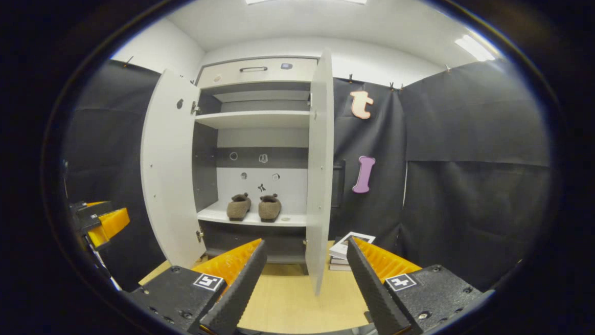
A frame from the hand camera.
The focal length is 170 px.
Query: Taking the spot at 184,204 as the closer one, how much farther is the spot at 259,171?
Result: about 364 mm
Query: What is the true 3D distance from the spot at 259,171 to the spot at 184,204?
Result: about 438 mm
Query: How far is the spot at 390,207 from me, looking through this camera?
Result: about 1090 mm
